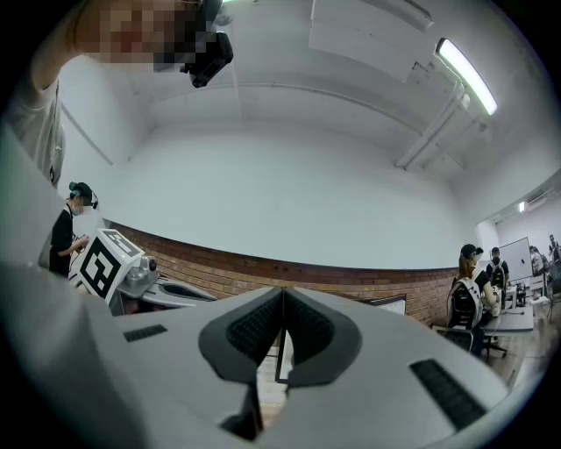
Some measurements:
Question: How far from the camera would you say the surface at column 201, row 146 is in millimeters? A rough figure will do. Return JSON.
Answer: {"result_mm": 1242}

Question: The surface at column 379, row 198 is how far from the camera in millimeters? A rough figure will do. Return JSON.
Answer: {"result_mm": 1145}

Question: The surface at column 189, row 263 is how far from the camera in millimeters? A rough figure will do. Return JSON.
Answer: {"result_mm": 955}

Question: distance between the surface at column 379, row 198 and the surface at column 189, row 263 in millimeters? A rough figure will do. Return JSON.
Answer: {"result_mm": 1861}

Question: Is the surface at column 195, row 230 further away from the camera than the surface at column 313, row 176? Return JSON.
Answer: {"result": false}

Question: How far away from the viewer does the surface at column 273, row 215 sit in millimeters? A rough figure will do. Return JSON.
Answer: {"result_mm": 1008}

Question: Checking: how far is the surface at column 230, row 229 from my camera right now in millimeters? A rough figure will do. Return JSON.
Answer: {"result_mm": 950}

